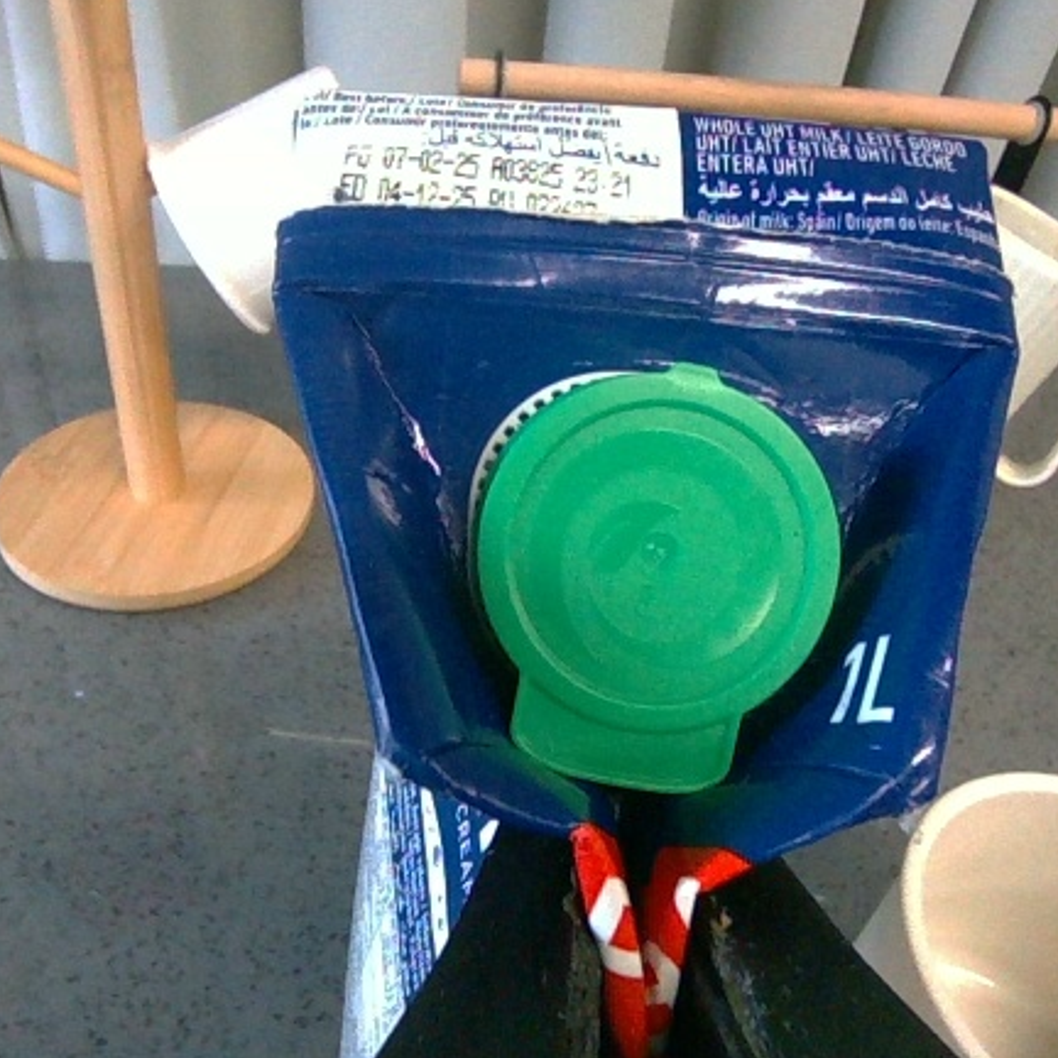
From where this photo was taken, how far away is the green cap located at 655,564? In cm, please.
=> About 7.7 cm
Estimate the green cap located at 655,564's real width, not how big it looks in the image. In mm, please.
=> About 28 mm
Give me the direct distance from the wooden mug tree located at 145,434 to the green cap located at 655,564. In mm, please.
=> About 336 mm
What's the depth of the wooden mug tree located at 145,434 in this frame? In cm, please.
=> About 37.6 cm
